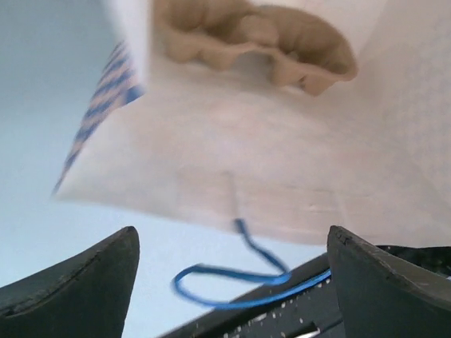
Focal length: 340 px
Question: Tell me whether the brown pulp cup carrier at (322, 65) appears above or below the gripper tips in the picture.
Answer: In the picture, the brown pulp cup carrier at (322, 65) is above the gripper tips.

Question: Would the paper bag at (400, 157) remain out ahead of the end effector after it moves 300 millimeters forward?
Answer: No.

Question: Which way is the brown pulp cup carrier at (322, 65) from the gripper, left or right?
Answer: I'm going with right.

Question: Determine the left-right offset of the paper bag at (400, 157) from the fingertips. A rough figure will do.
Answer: Just about 149 millimeters right.

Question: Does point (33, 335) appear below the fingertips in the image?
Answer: Yes.

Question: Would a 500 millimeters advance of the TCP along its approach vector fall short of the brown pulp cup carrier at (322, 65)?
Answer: No.

